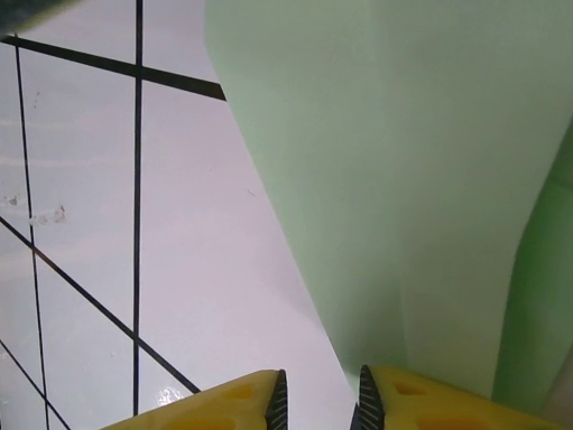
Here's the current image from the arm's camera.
Answer this for the image: the surface at [345, 327] closer to the camera than the surface at [548, 15]? Answer yes or no. No.
From this vantage point, how far off is the surface at [299, 148]? Roughly is fine. Reply in plain English. About 104mm.
Guess how far the surface at [345, 69] is from the lens. Roughly is fine. Reply in plain English. It's roughly 92mm from the lens.
How much distance separates the camera from the surface at [521, 76]? Roughly is fine. Reply in plain English. Close to 69mm.
Along the viewing direction, how far away is the surface at [288, 193]? Roughly is fine. Reply in plain English. Roughly 108mm from the viewpoint.
depth of the surface at [127, 12]
Roughly is fine. Reply in plain English. I'd say 142mm.
How much is the distance from the surface at [548, 15] to the surface at [299, 148]? Roughly is fine. Reply in plain English. I get 55mm.
